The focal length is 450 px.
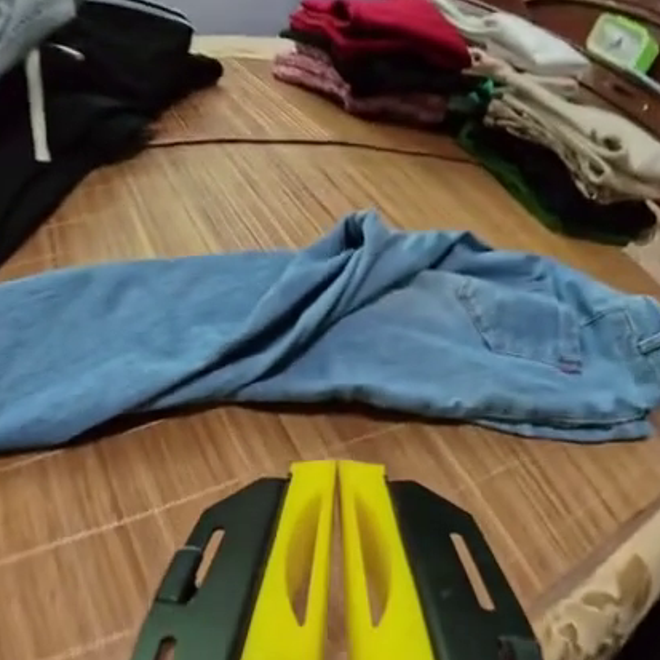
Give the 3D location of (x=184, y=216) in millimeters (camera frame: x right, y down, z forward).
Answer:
(-149, -124, 469)

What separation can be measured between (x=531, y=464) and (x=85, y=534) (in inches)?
12.80

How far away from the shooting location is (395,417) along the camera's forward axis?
0.330 meters

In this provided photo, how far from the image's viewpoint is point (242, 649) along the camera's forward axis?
2.43 inches

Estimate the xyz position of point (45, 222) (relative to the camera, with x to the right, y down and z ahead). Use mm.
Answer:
(-287, -128, 422)

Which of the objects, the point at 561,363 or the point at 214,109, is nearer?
the point at 561,363

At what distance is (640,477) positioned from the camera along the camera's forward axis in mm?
355

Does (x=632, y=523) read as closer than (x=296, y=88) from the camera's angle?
Yes

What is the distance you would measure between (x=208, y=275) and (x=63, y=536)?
229 mm

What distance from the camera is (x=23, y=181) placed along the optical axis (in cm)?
41.2

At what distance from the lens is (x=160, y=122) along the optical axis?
0.648 metres

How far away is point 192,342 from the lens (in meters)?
0.318

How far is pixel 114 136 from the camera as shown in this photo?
513 mm

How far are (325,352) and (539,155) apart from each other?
2.175 feet

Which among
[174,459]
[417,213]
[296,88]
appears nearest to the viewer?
[174,459]

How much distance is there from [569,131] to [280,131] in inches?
18.36

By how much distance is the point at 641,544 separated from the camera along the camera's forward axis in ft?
0.972

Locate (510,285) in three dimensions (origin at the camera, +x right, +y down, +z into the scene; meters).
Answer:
(0.197, -0.057, 0.488)

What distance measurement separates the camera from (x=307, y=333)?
0.320 meters

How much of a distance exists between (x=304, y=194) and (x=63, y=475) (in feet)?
1.405

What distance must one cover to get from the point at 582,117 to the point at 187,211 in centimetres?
66.3

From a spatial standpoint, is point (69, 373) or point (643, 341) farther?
point (643, 341)

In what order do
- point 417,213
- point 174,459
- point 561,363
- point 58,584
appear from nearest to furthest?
1. point 58,584
2. point 174,459
3. point 561,363
4. point 417,213
